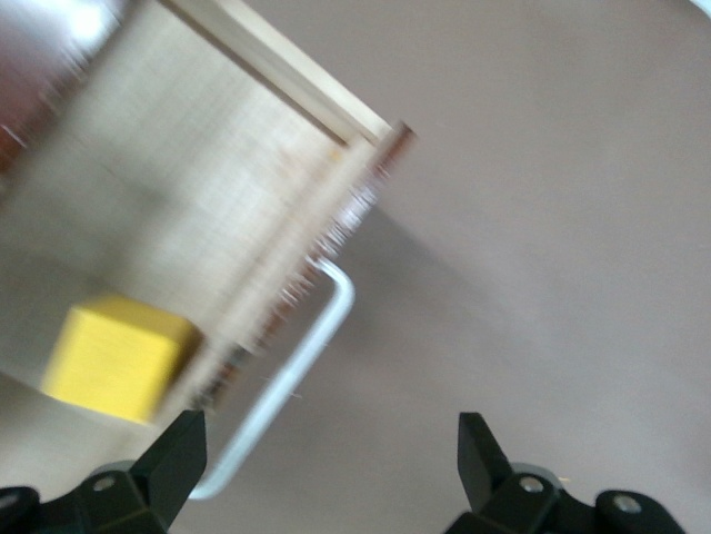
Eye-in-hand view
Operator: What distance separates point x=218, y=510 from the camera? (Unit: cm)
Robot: 40.9cm
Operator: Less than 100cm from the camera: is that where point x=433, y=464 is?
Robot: yes
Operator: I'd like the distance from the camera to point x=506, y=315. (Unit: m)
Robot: 0.443m
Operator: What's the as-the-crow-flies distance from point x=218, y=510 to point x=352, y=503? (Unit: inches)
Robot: 5.1in
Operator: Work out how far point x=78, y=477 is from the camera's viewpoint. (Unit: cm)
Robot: 29.3cm
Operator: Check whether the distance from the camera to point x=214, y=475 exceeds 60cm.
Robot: no
